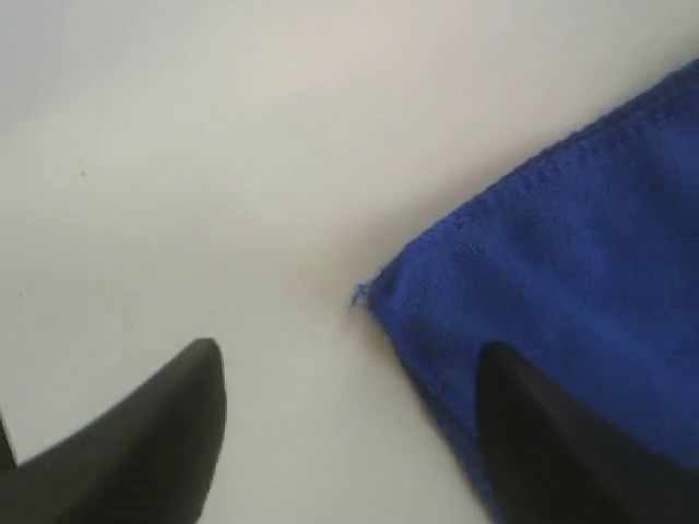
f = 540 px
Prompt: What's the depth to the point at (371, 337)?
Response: The depth is 0.167m.

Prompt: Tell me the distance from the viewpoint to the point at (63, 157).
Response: It's 0.180m away.

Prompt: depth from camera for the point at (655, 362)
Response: Around 0.156m.

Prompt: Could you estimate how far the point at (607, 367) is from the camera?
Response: Estimated at 0.155m.

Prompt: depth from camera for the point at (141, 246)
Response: Looks like 0.176m.

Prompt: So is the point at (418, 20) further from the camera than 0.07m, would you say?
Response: yep

